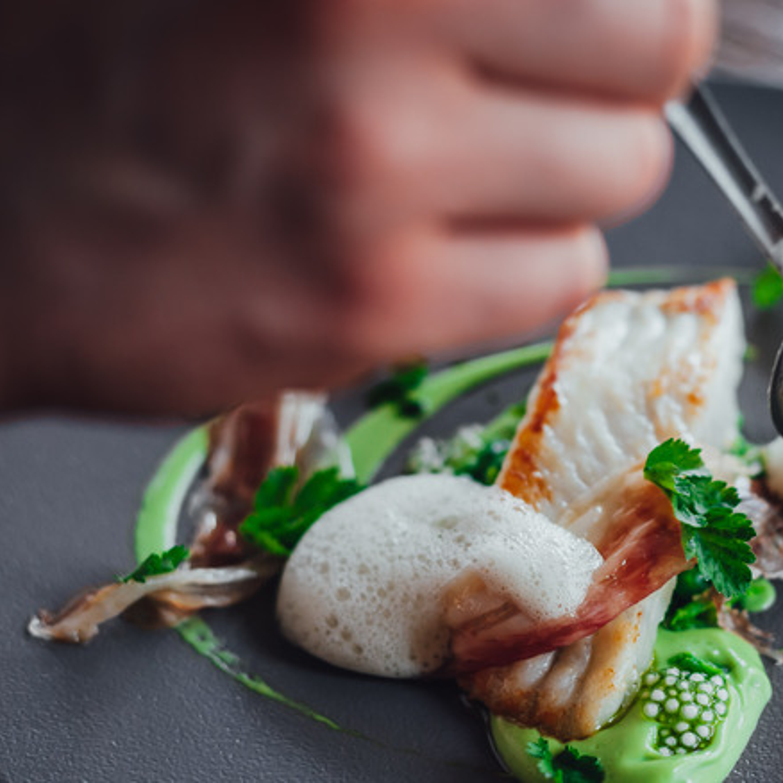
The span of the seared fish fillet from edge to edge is 4 cm.
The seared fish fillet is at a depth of 38 cm.
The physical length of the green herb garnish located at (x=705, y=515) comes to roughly 3 cm.
